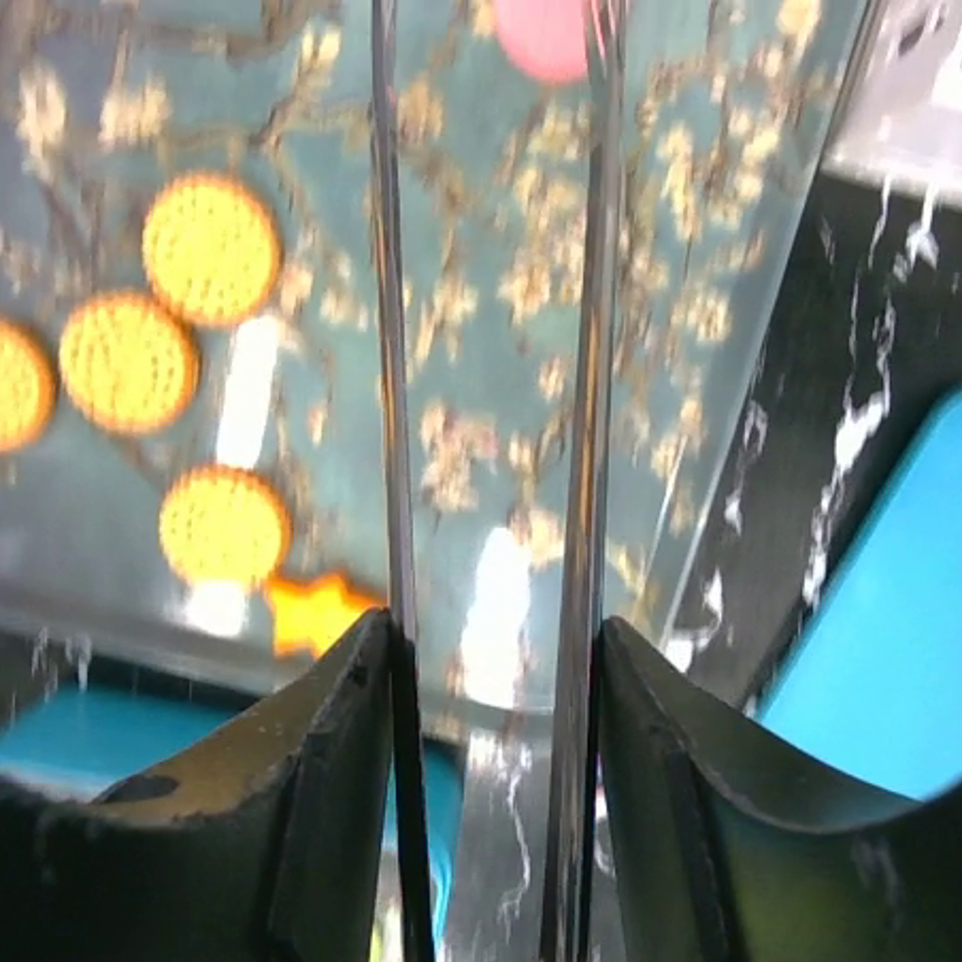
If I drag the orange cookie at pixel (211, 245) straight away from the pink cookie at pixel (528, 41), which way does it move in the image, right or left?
left
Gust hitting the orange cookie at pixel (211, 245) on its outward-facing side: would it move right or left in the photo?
right
